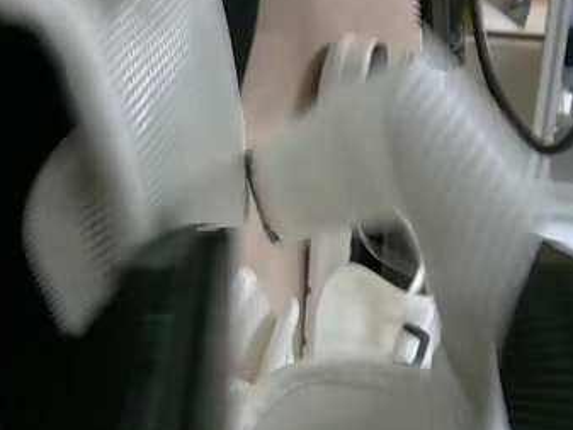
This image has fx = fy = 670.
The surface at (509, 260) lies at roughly 3 in from the camera.
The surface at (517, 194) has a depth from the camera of 3 in.
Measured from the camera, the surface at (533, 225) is 3 in away.
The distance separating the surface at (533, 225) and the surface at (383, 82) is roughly 1 in.
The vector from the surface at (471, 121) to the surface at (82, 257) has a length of 2 in.
